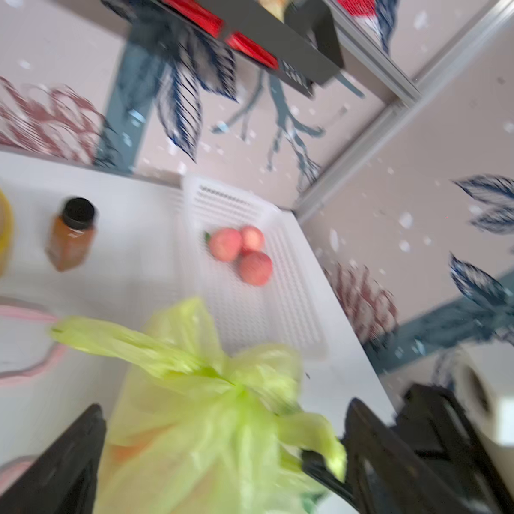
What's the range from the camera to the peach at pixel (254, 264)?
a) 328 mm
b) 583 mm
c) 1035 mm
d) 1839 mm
b
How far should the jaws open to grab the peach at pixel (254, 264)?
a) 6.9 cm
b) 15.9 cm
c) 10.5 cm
a
